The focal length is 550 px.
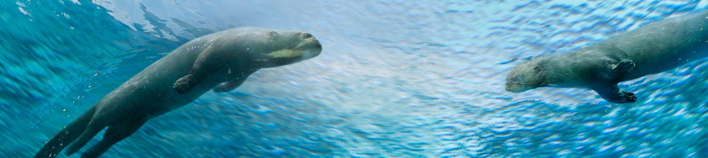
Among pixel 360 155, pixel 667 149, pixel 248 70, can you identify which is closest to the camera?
pixel 248 70

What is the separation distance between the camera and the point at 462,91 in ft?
29.3

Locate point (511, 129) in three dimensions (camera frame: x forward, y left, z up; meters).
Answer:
(10.39, -3.13, -0.99)

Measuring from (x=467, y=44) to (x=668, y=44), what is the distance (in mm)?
2976

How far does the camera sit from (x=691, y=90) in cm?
847

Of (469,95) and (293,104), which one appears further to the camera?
(293,104)

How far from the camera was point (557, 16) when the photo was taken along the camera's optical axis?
6.56 metres

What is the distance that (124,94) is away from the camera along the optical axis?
6.18 metres

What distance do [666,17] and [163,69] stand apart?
5.85 meters

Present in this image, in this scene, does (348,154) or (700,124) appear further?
(348,154)

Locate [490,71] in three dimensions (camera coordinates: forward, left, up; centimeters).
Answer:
(805, -211, 11)

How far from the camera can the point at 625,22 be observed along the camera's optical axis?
21.2ft

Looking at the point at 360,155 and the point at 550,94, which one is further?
the point at 360,155

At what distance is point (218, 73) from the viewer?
5.48m

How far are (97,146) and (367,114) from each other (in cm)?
542

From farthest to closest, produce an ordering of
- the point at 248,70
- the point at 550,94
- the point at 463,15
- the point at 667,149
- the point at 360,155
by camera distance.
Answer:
1. the point at 360,155
2. the point at 667,149
3. the point at 550,94
4. the point at 463,15
5. the point at 248,70

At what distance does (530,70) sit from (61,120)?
1279 cm

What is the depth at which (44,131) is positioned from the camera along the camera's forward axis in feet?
52.1

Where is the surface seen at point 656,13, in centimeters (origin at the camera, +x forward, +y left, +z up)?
(627, -381, 82)

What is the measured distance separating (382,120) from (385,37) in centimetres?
354

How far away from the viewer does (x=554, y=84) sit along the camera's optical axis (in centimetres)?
478

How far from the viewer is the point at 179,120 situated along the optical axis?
13039 mm

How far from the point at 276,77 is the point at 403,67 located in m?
2.50
